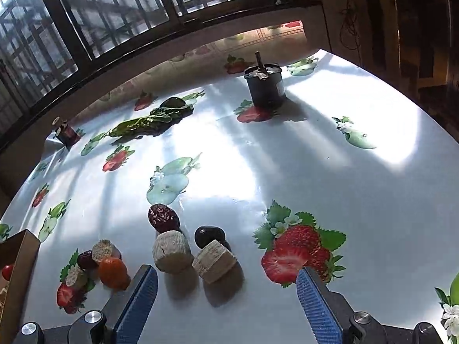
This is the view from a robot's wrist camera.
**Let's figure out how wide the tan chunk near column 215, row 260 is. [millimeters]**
30 millimeters or so.

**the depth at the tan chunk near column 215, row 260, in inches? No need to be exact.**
Roughly 7 inches.

